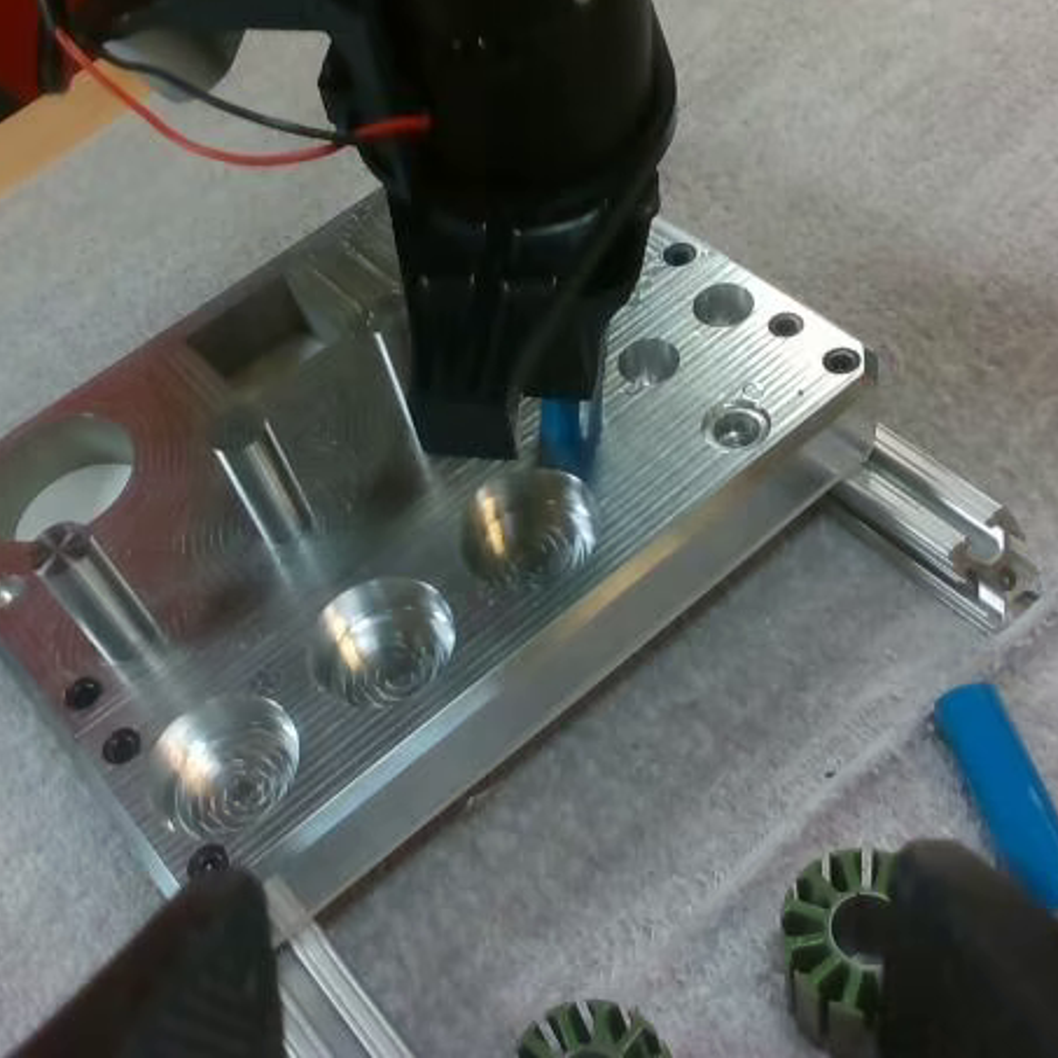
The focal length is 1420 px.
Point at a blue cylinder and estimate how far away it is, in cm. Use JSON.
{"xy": [1033, 846], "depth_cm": 36.1}
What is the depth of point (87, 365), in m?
0.553
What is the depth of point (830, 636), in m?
0.424
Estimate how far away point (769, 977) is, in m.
0.369
